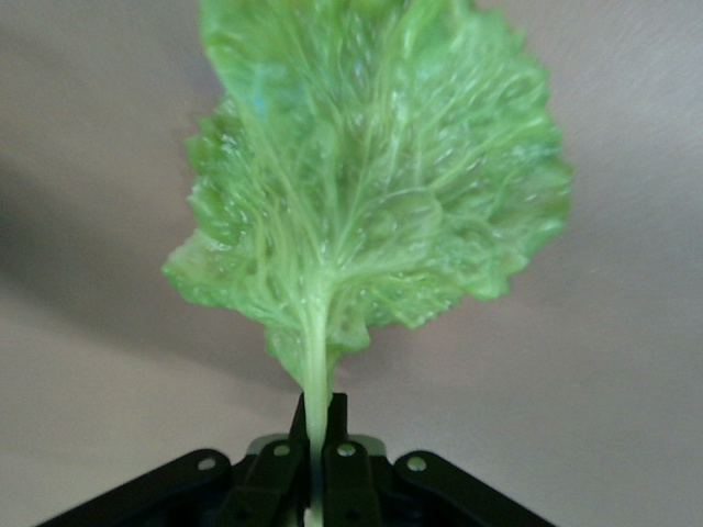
| the spot at <365, 256> camera depth (centimetres) | 11.6 |
| pixel of the ruffled green lettuce leaf | <374, 186> |
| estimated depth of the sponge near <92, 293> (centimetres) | not in frame |
